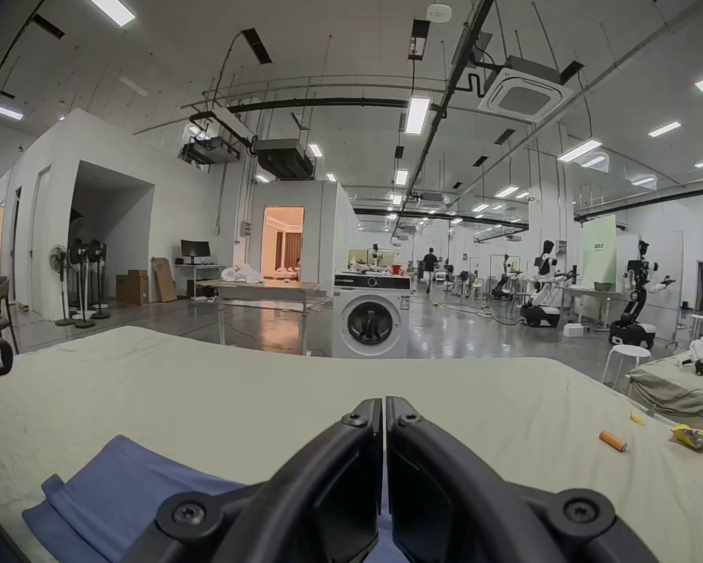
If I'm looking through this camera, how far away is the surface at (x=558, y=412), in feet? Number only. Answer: 1.7
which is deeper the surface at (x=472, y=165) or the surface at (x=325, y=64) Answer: surface at (x=472, y=165)
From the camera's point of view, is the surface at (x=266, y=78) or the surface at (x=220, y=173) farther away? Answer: surface at (x=220, y=173)
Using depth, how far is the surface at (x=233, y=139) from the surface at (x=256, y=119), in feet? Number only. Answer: 2.5
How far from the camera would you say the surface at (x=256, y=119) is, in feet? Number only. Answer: 19.5
